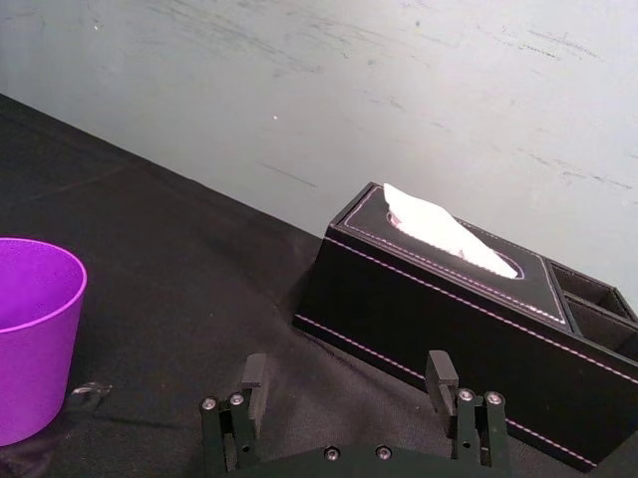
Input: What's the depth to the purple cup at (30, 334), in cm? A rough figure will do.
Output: The range from the camera to the purple cup at (30, 334) is 15 cm.
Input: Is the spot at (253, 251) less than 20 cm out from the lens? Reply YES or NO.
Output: NO
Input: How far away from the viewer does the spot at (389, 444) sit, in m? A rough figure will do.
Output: The distance between the lens and the spot at (389, 444) is 0.25 m.
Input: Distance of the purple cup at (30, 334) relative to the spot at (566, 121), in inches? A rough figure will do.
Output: distance from the spot at (566, 121) to the purple cup at (30, 334) is roughly 25 in
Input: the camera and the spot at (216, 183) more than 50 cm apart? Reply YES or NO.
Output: YES
